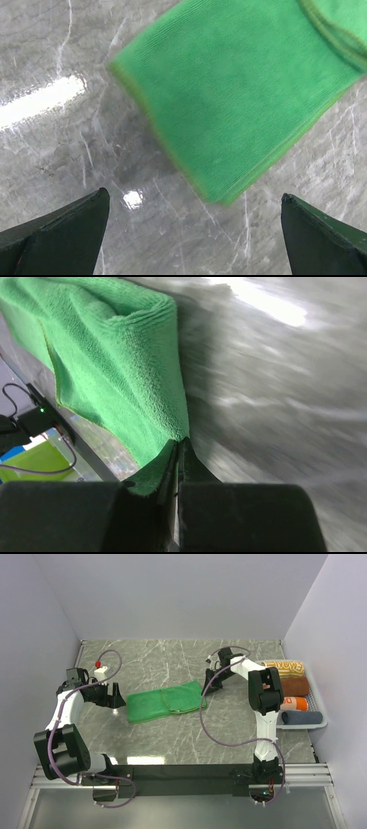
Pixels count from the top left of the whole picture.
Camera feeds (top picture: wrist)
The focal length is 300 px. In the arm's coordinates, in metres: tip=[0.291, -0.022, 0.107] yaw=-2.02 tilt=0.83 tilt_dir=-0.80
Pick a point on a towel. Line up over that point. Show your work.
Towel: at (252, 92)
Spot straight below the gripper: (155, 172)
Offset right in the picture ~ 0.081 m
Offset up in the picture ~ 0.066 m
Picture right, in the arm's axes = (cos(yaw), sin(yaw)) = (cos(-2.02), sin(-2.02)) = (-0.434, -0.901)
Picture up, in the arm's axes = (-sin(yaw), cos(yaw)) = (0.901, -0.434)
Move = offset right * picture right + offset up * picture up = 0.081 * (-0.434, -0.901) + 0.066 * (0.901, -0.434) = (0.024, -0.102) m
Goal = tip + move = (0.291, -0.022) + (0.024, -0.102) = (0.315, -0.124) m
Distance to move = sqrt(0.024**2 + (-0.102)**2) = 0.105 m
Lined up before moving (within 0.02 m)? 0.105 >= 0.02, so no
